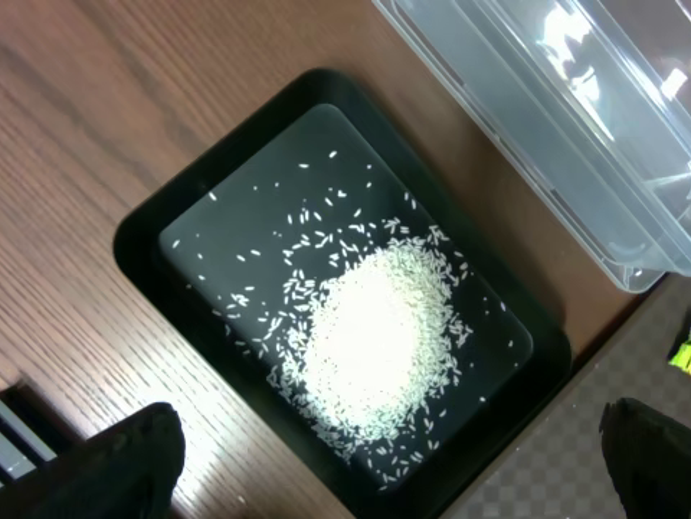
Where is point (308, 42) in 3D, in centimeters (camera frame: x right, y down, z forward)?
(-2.6, -15.8, 34.5)

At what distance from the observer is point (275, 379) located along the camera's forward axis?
0.334 m

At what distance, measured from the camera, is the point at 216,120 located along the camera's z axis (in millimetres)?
339

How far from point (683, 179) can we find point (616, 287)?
106 millimetres

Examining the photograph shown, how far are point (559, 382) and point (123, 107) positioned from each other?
36.6 cm

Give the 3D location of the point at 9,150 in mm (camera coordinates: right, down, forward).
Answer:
(-223, -73, 332)

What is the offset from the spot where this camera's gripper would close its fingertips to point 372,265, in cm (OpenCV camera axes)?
(1.2, -2.9, 24.5)

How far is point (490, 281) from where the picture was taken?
0.345 m

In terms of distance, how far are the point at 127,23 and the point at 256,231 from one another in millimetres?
169

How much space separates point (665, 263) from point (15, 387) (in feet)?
1.442

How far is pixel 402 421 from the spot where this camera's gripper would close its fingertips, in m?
0.261

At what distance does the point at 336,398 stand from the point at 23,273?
8.92 inches

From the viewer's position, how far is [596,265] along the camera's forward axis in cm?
35.4

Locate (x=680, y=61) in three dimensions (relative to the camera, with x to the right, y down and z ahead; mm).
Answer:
(245, -145, 318)

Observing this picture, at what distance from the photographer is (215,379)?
0.334 metres

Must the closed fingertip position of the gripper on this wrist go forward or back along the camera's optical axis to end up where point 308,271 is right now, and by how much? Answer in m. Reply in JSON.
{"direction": "forward", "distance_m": 0.242}

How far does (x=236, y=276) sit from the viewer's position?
1.096 feet

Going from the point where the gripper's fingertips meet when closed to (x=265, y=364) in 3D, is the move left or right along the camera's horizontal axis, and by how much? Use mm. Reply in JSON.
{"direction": "left", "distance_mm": 63}

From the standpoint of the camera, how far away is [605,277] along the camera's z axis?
1.162ft

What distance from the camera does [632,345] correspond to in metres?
0.351

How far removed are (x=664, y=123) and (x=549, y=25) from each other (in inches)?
4.85

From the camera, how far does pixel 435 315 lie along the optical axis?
342mm
